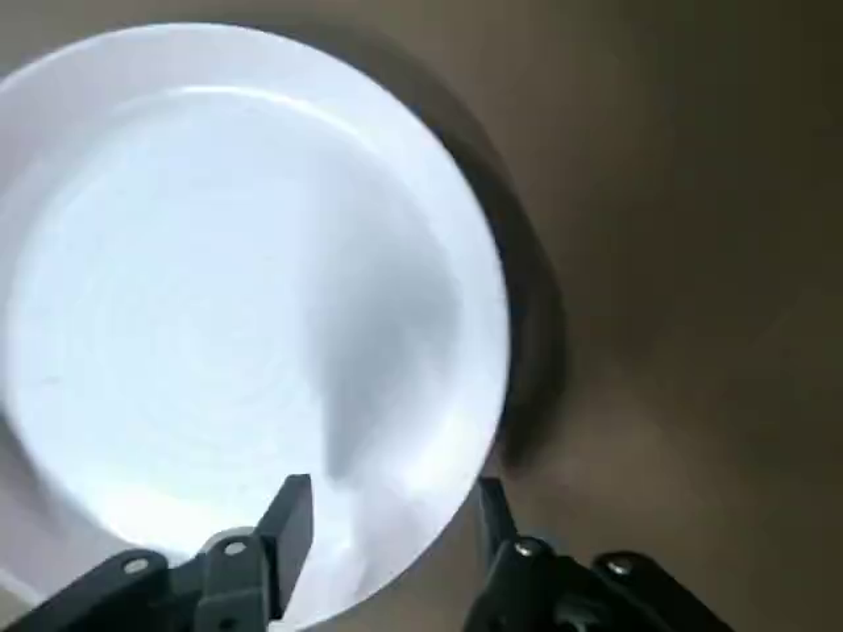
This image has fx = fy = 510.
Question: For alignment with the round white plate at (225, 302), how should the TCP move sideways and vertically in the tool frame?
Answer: The offset is 5.4 centimetres to the left and 5.9 centimetres up.

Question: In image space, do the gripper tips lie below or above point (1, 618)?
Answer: In the photo, the gripper tips are above point (1, 618).

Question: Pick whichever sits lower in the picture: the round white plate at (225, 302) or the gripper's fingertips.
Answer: The gripper's fingertips are lower in the picture.

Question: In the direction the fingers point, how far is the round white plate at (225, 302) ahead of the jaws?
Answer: Roughly 1.3 centimetres ahead of the tips.

